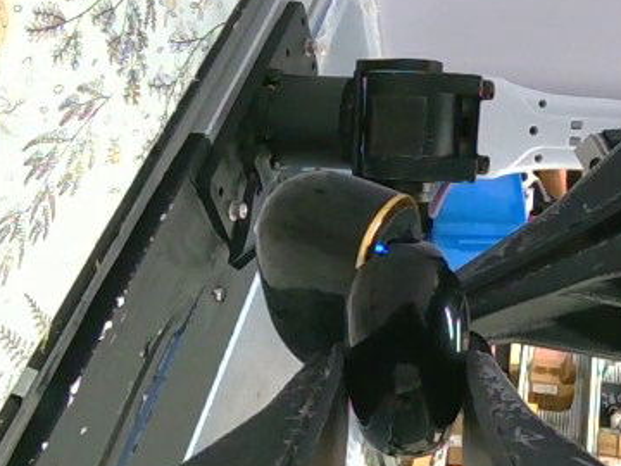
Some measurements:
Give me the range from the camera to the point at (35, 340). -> 332 millimetres.
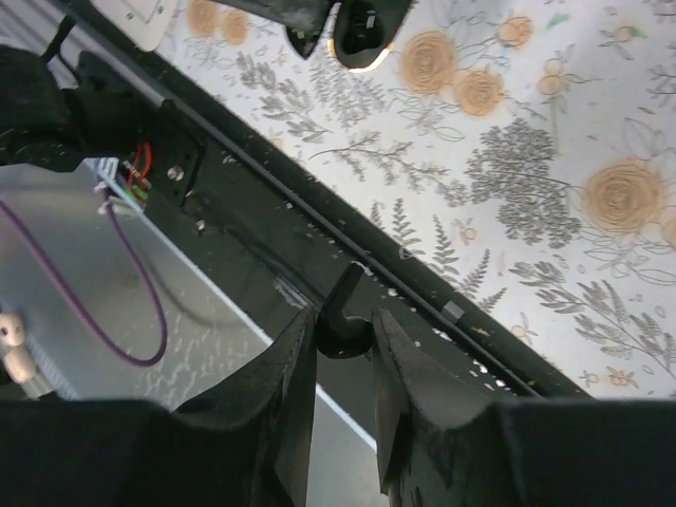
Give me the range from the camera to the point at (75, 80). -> 499 millimetres.
